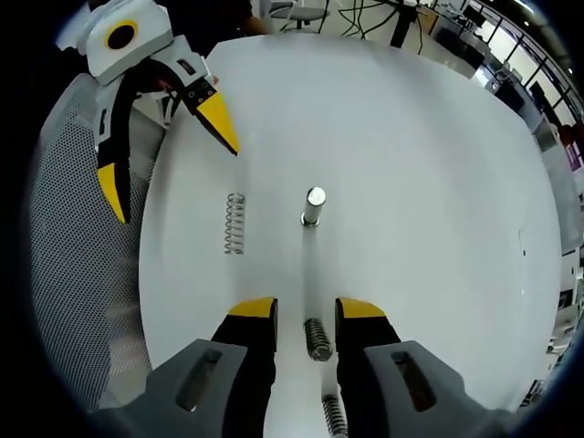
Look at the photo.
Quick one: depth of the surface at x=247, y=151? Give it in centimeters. 18.8 centimeters
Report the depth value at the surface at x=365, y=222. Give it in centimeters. 17.0 centimeters
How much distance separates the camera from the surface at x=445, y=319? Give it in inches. 5.6 inches
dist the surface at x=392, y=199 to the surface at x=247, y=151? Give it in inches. 6.1 inches
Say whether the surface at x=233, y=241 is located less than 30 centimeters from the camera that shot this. yes
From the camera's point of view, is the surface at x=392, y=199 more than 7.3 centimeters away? yes
